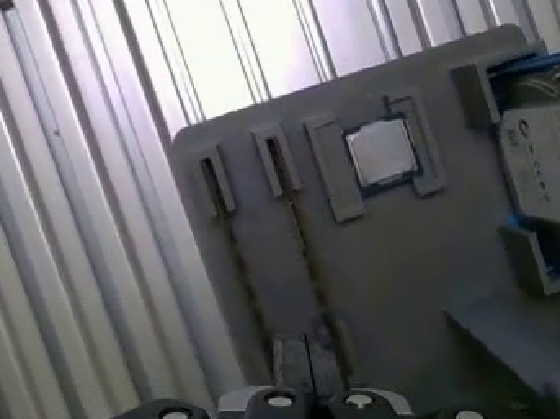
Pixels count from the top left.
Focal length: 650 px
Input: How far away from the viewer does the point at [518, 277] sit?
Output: 369 millimetres
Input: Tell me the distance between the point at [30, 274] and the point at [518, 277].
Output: 275 millimetres
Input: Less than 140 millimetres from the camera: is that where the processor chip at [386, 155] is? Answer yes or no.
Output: no
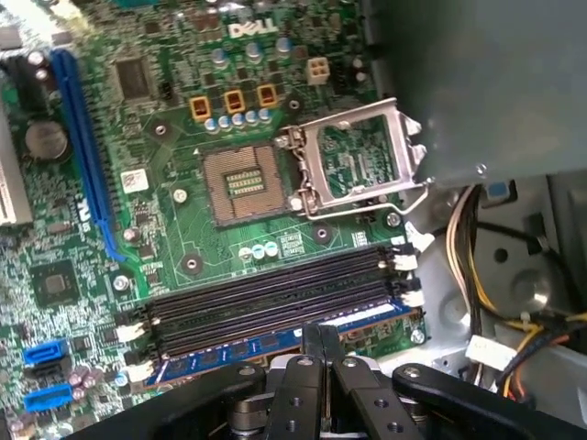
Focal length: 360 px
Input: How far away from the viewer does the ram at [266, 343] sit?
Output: 187 millimetres
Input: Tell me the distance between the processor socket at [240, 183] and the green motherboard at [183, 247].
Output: 47 millimetres
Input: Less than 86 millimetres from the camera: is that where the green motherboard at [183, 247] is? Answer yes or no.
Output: no
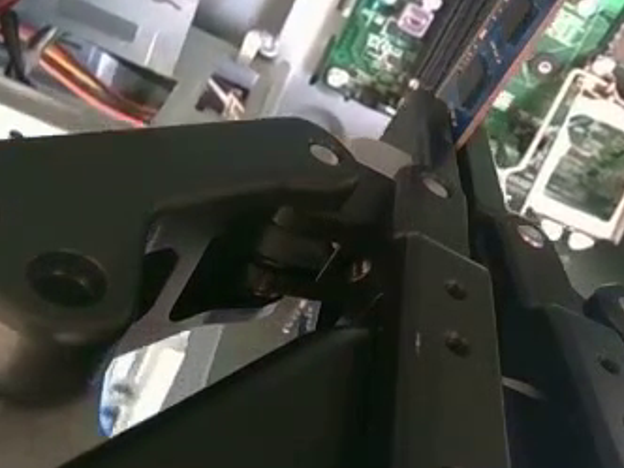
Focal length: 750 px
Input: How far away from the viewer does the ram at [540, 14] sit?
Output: 129 millimetres
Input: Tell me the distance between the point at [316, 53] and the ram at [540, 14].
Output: 186 millimetres
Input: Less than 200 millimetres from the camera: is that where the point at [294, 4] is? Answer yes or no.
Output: no
